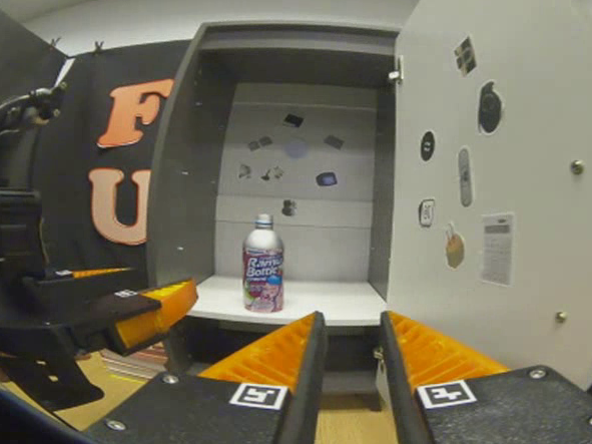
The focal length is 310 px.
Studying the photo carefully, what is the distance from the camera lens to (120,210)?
2.971 feet

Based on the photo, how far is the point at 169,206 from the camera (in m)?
0.473

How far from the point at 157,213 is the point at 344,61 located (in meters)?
0.492

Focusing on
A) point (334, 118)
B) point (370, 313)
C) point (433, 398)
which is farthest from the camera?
point (334, 118)

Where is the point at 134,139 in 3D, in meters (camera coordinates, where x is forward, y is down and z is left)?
(0.894, -0.305, 0.576)

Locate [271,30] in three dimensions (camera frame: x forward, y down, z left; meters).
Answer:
(0.490, -0.432, 0.070)

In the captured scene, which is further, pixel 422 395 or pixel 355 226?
pixel 355 226

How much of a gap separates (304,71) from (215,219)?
46.4 centimetres

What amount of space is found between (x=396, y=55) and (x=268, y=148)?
0.404 metres

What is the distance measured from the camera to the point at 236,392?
7.5cm

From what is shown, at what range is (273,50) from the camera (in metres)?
0.511

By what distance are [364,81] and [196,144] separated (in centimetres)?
42.9

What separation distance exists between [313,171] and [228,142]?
0.776ft

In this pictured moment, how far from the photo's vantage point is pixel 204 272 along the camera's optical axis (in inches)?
26.90

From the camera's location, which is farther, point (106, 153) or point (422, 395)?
point (106, 153)

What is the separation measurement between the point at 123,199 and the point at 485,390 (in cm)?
107.6

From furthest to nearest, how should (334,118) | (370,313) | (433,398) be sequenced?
(334,118), (370,313), (433,398)

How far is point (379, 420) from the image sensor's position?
18.85 inches

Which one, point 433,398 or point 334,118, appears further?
point 334,118

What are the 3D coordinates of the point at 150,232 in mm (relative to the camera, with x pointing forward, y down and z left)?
(427, 20, 228)

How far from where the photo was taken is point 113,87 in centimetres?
85.9

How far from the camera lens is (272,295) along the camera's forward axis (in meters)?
0.516

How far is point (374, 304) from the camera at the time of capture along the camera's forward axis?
547 mm
